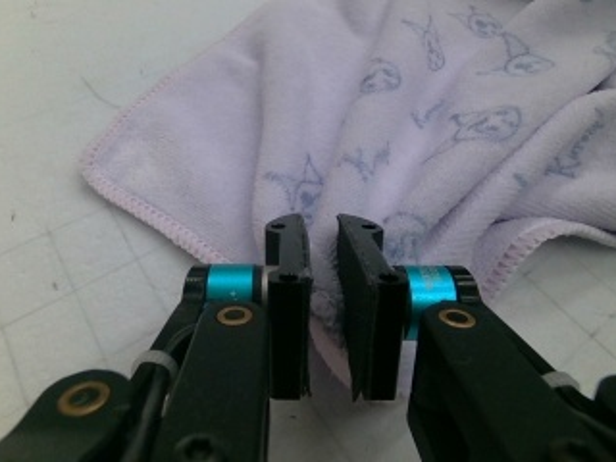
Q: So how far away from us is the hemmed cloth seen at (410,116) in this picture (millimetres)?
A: 163 mm
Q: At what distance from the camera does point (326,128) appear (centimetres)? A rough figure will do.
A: 15 cm
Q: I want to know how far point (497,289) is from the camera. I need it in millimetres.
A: 112 mm
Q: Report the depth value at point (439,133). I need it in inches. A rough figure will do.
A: 6 in
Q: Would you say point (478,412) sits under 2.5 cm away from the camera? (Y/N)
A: N
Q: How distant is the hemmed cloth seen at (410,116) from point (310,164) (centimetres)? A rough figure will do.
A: 5 cm
